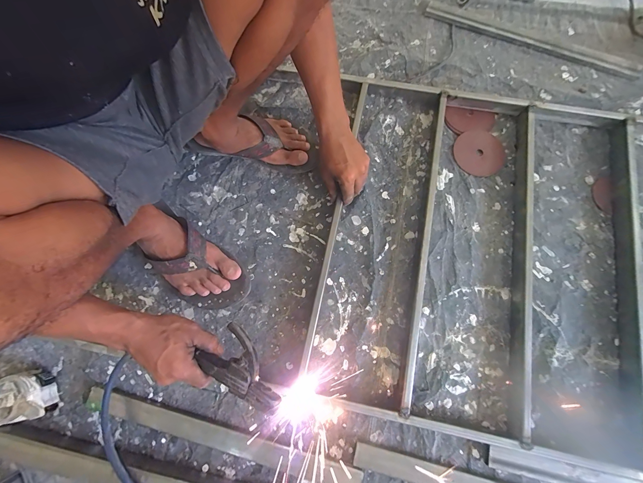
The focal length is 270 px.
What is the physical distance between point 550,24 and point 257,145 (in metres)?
0.755

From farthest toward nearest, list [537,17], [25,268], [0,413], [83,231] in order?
[537,17] → [0,413] → [83,231] → [25,268]

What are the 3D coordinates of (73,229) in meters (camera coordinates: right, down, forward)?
(-0.182, -0.009, 0.199)

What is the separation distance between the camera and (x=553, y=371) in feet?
1.475

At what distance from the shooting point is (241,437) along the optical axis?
43.3 cm

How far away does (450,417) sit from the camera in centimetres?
44.1

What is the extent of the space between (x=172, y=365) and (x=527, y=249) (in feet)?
1.950

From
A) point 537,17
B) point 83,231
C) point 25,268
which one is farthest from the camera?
point 537,17

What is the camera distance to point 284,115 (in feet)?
1.954

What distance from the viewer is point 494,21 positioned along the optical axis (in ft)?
2.156

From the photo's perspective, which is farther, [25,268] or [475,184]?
[475,184]

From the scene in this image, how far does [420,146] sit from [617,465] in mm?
594

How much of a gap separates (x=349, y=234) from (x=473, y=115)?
14.89 inches

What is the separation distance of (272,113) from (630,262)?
0.742 metres

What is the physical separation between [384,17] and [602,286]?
745 mm

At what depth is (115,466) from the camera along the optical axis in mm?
395

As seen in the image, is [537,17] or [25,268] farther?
[537,17]

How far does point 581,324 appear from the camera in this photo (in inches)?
18.45

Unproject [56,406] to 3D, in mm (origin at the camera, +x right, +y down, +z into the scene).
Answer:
(-445, 277, 456)

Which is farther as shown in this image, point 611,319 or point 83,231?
point 611,319

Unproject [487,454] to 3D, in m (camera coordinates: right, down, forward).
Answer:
(0.254, 0.325, 0.416)

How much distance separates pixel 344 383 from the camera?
45.4 centimetres

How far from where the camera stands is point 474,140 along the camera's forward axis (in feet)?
1.864
